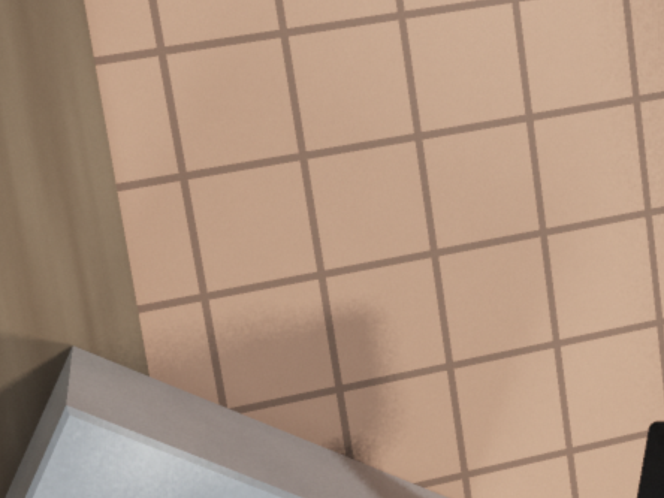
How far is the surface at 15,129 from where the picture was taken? 0.151 m.
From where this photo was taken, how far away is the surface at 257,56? 0.160 m.
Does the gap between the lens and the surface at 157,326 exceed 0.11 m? Yes.
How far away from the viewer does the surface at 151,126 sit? 0.157 m.
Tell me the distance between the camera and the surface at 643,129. 0.178 m.
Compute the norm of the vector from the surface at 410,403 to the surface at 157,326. 0.046 m.
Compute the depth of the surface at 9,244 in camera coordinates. 0.153 m.
